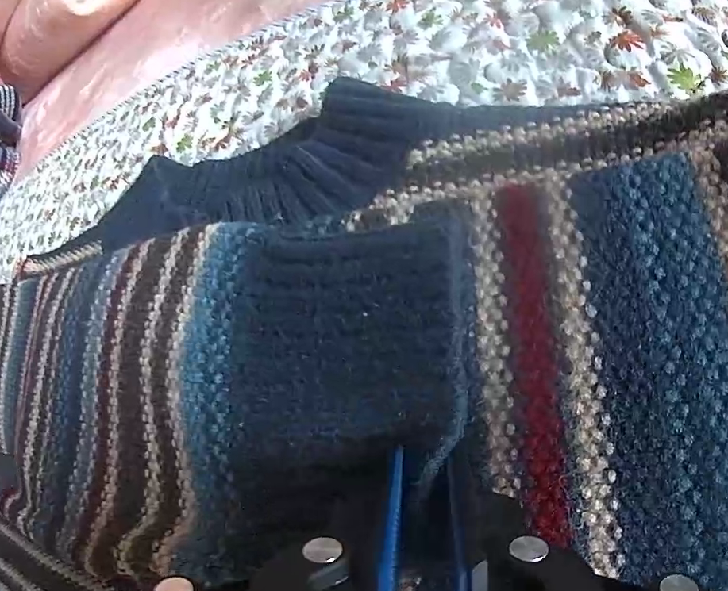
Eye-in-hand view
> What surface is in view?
It is a white fabric cover with a colorful leaf pattern.
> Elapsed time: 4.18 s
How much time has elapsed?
The elapsed time is 4.18 s.
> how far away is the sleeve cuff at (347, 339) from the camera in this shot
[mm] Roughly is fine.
About 129mm.
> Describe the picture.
A striped knitted garment with navy ribbed edges lies spread out, with a gripper's blue fingers at the bottom of the view.
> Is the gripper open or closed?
Partly open
